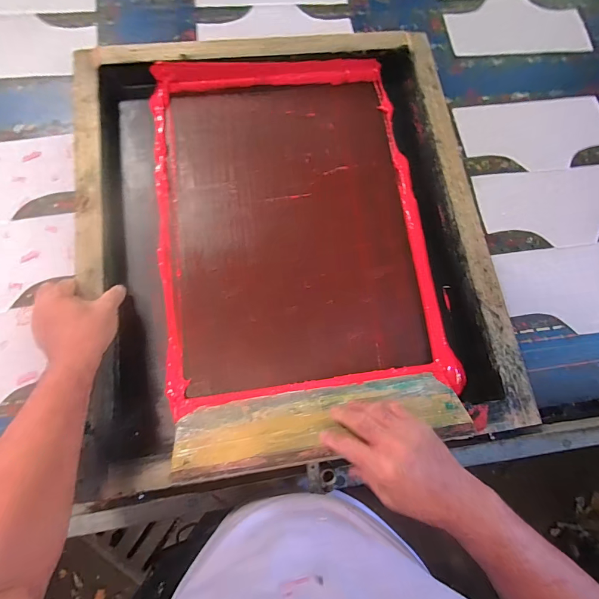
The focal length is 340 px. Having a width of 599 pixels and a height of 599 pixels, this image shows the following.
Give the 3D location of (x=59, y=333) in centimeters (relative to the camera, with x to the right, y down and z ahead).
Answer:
(-29.2, 4.1, 41.9)

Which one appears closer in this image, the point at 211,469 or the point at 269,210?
the point at 211,469

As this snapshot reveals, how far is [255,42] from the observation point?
62.2cm

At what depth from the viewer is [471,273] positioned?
0.553 metres

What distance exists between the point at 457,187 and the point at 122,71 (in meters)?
0.613

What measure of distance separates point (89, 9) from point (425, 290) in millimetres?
853

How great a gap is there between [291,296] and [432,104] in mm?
437

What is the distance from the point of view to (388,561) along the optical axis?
34.2cm

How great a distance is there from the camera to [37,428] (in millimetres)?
353

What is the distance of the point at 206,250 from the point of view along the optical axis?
0.568 m

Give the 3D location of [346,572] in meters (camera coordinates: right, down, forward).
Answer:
(0.043, 0.253, 0.319)

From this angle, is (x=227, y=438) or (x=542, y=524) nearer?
(x=227, y=438)

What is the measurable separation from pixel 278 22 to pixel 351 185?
39.2 cm

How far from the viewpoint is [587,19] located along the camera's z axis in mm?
782

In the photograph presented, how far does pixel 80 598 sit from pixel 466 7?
2.144 metres

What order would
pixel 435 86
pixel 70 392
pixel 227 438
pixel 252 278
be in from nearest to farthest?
pixel 70 392 → pixel 227 438 → pixel 252 278 → pixel 435 86

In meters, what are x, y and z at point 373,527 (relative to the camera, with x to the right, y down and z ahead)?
(0.086, 0.266, 0.402)

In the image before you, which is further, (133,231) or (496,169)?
(496,169)

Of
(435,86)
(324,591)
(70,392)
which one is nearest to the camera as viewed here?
(324,591)

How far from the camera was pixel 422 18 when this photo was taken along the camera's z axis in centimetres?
73.8

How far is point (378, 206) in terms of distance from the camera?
0.605m

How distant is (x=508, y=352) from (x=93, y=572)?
1630 mm

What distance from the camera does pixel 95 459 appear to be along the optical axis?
1.475 ft
